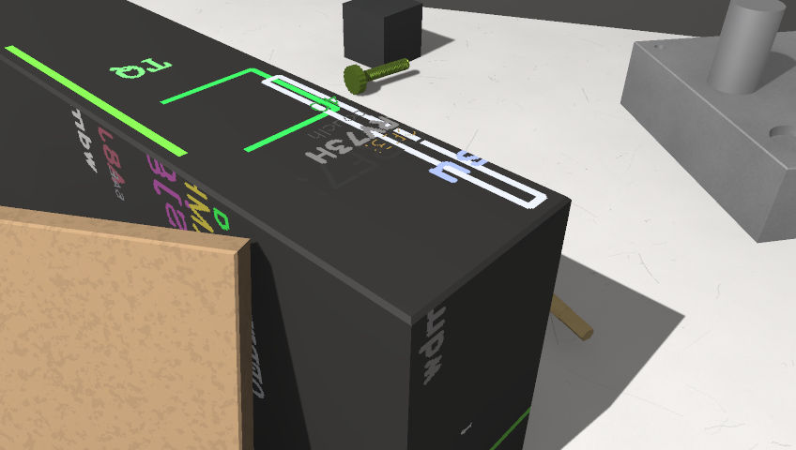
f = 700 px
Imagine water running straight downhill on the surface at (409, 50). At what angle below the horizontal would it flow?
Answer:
approx. 90 degrees
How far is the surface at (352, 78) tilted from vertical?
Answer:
approx. 1 degree
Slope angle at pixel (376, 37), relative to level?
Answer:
approx. 90 degrees
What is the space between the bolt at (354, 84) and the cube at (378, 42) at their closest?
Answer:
approx. 0.6 cm
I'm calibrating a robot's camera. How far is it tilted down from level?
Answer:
approx. 37 degrees
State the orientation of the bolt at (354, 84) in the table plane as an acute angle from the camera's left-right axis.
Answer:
approx. 38 degrees
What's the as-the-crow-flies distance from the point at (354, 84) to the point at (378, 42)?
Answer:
approx. 3.3 cm
